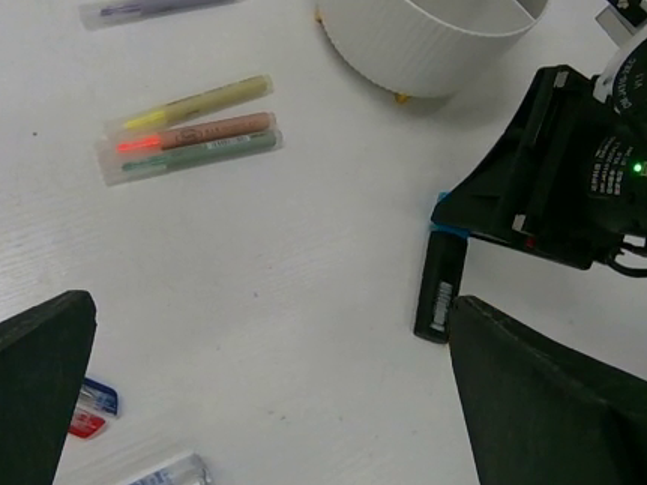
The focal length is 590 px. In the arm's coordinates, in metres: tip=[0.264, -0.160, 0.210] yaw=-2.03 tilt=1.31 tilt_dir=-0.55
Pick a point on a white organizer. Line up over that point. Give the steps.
White organizer: at (418, 14)
Spot straight below the gripper: (167, 404)
Error right in the picture: about 0.117 m
Error up in the picture: about 0.219 m
Picture right, in the arm's axes = (cos(yaw), sin(yaw)) = (cos(-2.03), sin(-2.03)) = (-0.443, -0.896)
Picture up, in the arm's axes = (-sin(yaw), cos(yaw)) = (0.896, -0.443)
Move = error right * picture right + error up * picture up = 0.117 * (-0.443, -0.896) + 0.219 * (0.896, -0.443) = (0.144, -0.202) m
Goal = tip + move = (0.264, -0.160) + (0.144, -0.202) = (0.408, -0.362) m
Distance to move = sqrt(0.144^2 + (-0.202)^2) = 0.248 m
Already lined up (within 0.02 m)? 0.248 >= 0.02, so no
